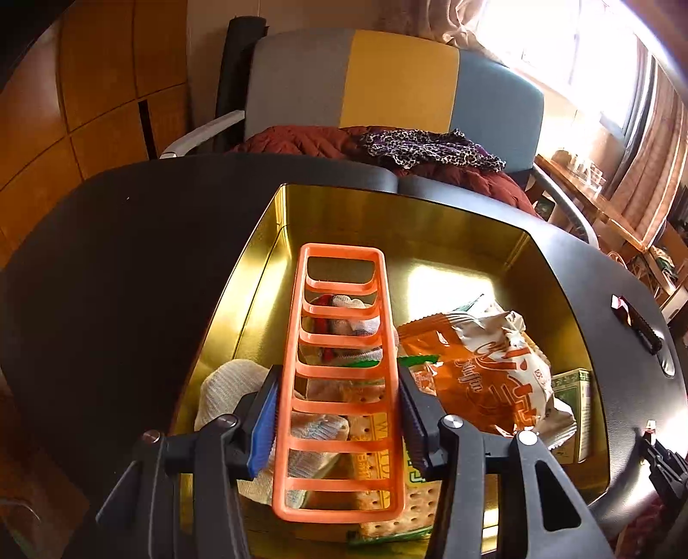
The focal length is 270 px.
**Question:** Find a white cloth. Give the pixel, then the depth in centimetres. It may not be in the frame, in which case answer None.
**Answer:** (228, 387), 11.4 cm

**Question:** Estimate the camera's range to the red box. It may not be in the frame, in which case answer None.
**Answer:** None

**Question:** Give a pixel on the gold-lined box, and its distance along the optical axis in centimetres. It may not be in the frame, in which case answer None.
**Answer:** (387, 215), 25.2 cm

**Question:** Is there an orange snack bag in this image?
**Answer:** yes

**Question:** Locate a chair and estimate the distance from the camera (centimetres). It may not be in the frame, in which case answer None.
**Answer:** (387, 86), 67.1 cm

